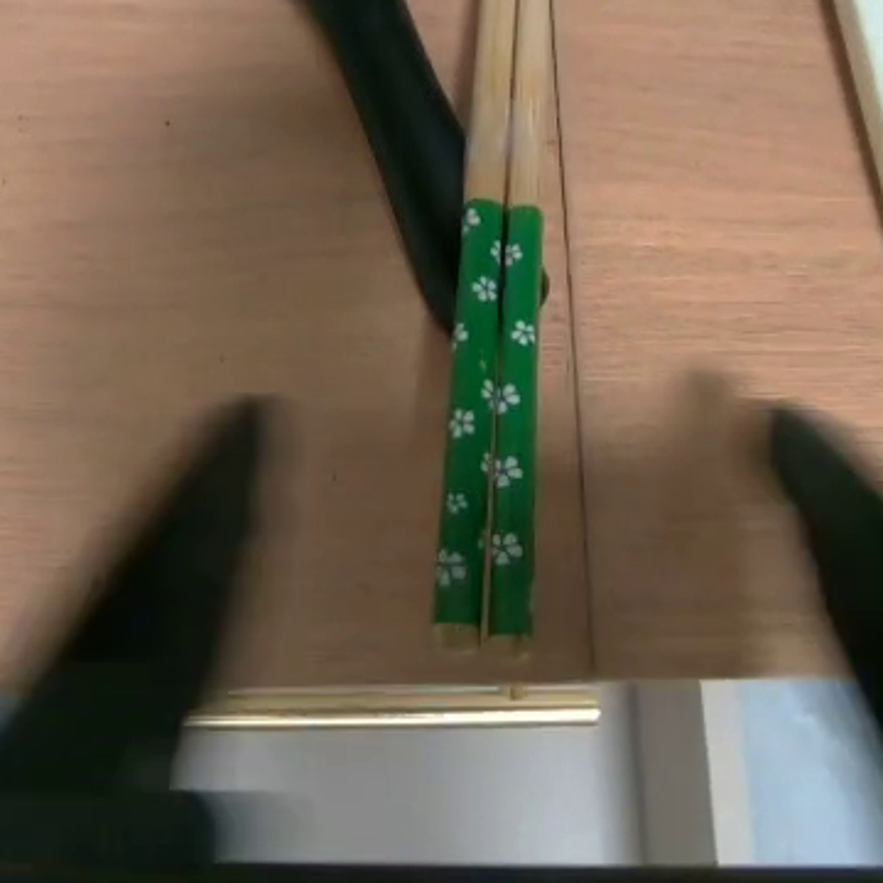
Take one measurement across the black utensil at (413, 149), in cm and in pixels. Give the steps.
Actual size ≈ 1.8 cm
Opposite edges: (378, 164), (462, 130)
Size in pixels = sqrt((462 - 378)^2 + (164 - 130)^2) = 91 px
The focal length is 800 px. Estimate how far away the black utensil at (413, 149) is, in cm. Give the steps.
Depth = focal length * actual size / size in pixels = 800 * 1.8 / 91 = 15.8 cm
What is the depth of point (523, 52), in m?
0.170
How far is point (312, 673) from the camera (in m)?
0.137
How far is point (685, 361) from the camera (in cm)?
15.8
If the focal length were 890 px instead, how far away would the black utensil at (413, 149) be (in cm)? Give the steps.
Depth = focal length * actual size / size in pixels = 890 * 1.8 / 91 = 17.6 cm
